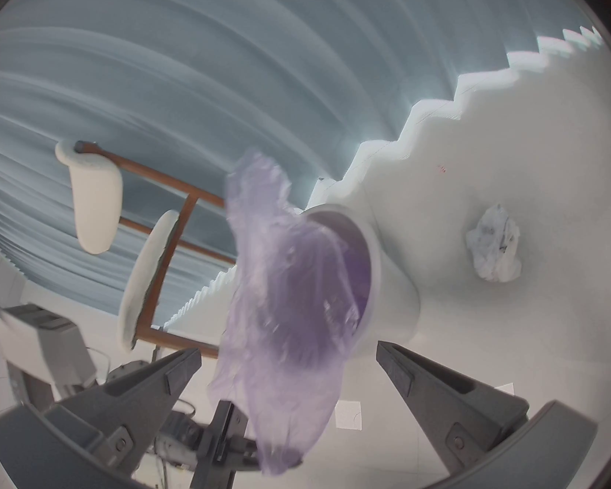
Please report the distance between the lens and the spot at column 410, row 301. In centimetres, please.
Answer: Approx. 29 cm.
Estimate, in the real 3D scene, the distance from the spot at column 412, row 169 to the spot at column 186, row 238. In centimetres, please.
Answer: Approx. 86 cm.
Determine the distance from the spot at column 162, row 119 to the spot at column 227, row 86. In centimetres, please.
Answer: Approx. 21 cm.
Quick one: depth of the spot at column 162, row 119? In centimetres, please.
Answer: Approx. 39 cm.
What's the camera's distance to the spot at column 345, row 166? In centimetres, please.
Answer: Approx. 60 cm.
